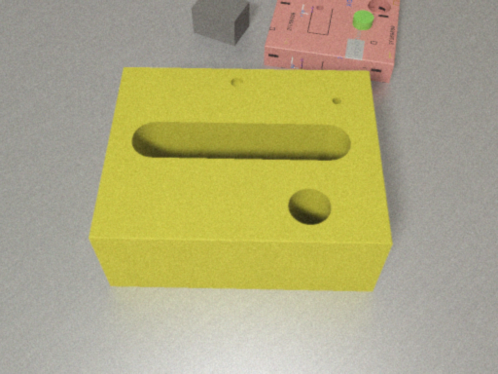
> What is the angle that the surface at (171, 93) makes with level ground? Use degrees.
0
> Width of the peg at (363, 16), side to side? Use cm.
1.4
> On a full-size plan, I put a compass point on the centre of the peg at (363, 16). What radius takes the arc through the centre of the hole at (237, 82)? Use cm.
12.6
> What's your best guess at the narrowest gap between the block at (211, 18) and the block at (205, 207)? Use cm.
7.7
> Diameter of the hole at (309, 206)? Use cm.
2.1
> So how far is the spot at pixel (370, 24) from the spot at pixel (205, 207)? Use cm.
20.1
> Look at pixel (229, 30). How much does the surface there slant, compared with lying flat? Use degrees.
90
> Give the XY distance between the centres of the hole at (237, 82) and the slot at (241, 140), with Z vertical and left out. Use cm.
4.2
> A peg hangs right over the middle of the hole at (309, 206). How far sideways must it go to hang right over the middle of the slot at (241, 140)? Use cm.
5.2
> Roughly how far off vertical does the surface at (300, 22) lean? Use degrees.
90
